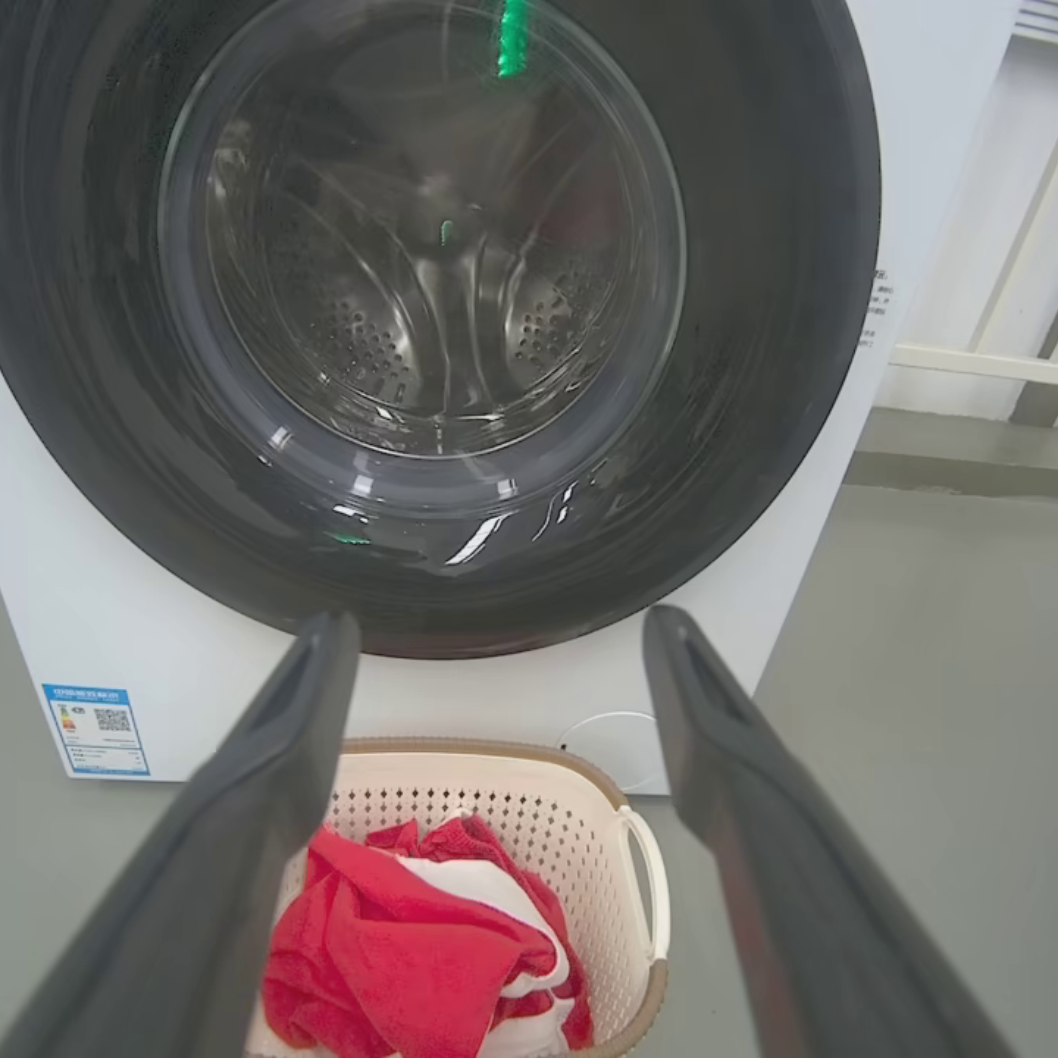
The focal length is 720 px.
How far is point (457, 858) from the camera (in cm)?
50.2
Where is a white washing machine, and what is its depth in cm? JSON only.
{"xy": [410, 284], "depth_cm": 41.4}
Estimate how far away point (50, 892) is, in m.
0.520
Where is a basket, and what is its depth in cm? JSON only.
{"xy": [547, 798], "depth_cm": 51.9}
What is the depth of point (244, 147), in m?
0.360
